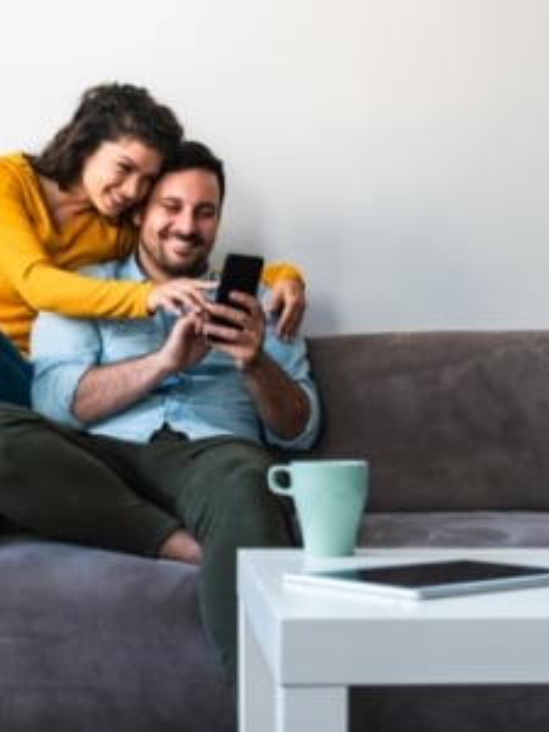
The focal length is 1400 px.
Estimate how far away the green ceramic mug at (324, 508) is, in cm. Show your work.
Opposite edges: (266, 482), (369, 482)
Real span ≈ 10.9 cm
Span in pixels = 369 - 266 = 103 px
Distance = focal length × real span / span in pixels = 1400 × 10.9 / 103 = 148.2 cm
